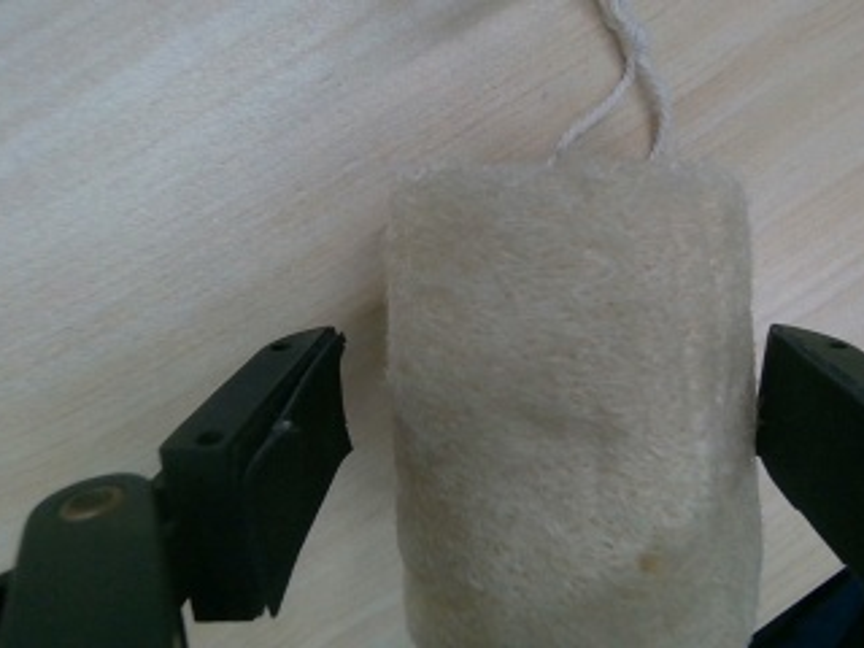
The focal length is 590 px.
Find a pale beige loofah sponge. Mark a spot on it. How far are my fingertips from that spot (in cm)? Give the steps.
Where the fingertips would meet: pixel (544, 363), depth ~ 11.4 cm
Pale beige loofah sponge: pixel (571, 406), depth ~ 8.0 cm
Ahead = object depth - fingertip depth = 8.0 - 11.4 = -3.4 cm
Right of the fingertips ~ 0.1 cm
Down from the fingertips ~ 0.4 cm
Distance = sqrt(ahead**2 + right**2 + down**2) = sqrt((-3.4)**2 + 0.1**2 + 0.4**2) = 3.4 cm
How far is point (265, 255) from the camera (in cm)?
11.8
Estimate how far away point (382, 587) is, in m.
0.142
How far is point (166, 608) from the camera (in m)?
0.049
